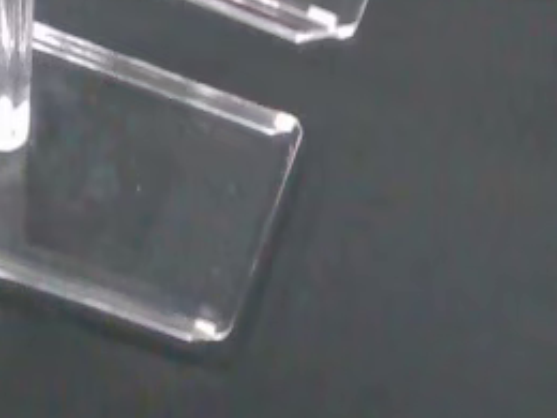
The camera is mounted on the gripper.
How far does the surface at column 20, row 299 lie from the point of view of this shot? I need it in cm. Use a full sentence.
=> The distance between the camera and the surface at column 20, row 299 comes out to 46.0 centimetres.
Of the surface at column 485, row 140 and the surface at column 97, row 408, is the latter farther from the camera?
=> no
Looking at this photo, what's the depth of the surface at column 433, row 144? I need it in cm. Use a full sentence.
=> Along the camera's viewing axis, the surface at column 433, row 144 is 52.0 centimetres out.
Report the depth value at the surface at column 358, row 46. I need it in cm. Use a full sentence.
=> The surface at column 358, row 46 lies at roughly 53.4 centimetres from the camera.
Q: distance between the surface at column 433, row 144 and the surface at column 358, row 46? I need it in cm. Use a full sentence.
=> The real-world distance between the surface at column 433, row 144 and the surface at column 358, row 46 is approximately 5.3 centimetres.
